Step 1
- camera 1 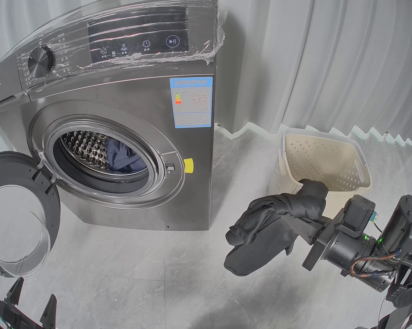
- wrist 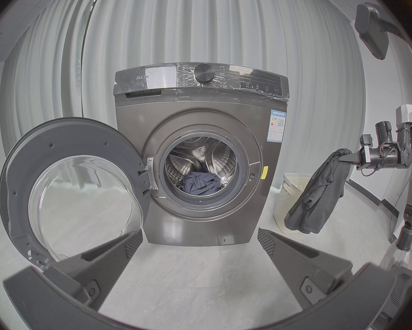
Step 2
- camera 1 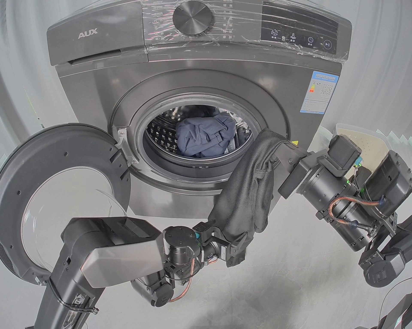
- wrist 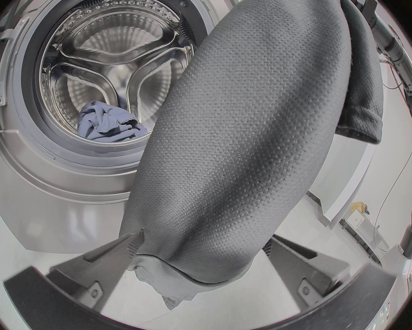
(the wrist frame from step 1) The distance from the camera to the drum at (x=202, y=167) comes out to 73.8 centimeters.
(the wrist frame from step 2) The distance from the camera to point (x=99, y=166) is 14.9 centimeters.
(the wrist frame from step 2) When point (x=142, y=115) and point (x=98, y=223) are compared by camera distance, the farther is point (x=142, y=115).
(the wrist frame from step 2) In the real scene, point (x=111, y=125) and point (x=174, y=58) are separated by 34.4 centimeters, point to point.
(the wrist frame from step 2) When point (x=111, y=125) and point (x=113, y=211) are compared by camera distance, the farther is point (x=111, y=125).
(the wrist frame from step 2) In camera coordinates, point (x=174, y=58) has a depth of 36.1 centimeters.
